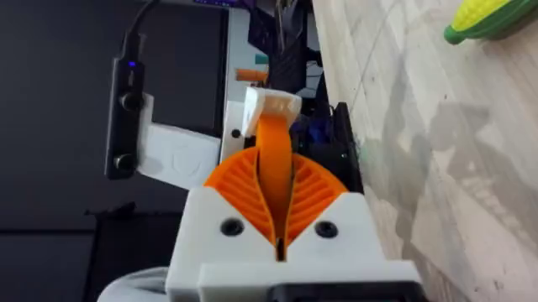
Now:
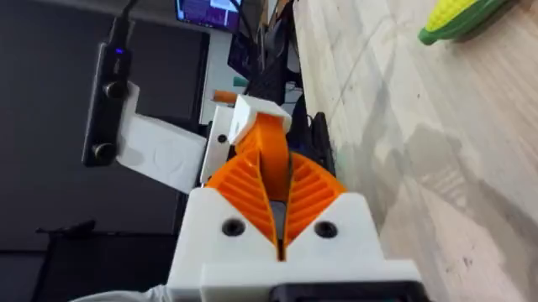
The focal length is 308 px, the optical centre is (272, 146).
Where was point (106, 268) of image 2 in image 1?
[148, 247]
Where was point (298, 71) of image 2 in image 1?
[318, 51]
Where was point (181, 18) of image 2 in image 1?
[197, 0]
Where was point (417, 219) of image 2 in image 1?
[444, 229]
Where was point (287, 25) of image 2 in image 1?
[304, 3]
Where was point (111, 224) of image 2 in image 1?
[149, 205]
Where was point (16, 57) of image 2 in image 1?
[47, 50]
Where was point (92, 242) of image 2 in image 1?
[134, 223]
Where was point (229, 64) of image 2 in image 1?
[249, 41]
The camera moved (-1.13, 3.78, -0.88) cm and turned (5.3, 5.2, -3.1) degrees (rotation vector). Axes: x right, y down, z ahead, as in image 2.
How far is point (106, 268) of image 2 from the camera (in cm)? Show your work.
Same point in image 1: (148, 247)
Lens distortion: small
With the camera's turn undone = (148, 247) rotated by (-5.3, -5.2, 3.1) degrees = (102, 277)
Parallax in y = 277 - 268 = 9 px, too small to triangulate
Depth ≈ 171.7 cm
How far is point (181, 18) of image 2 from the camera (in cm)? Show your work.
Same point in image 1: (197, 0)
Lens distortion: small
With the camera's turn undone = (197, 0) rotated by (-5.3, -5.2, 3.1) degrees = (177, 26)
Parallax in y = 26 - 18 = 8 px, too small to triangulate
Depth ≈ 170.8 cm
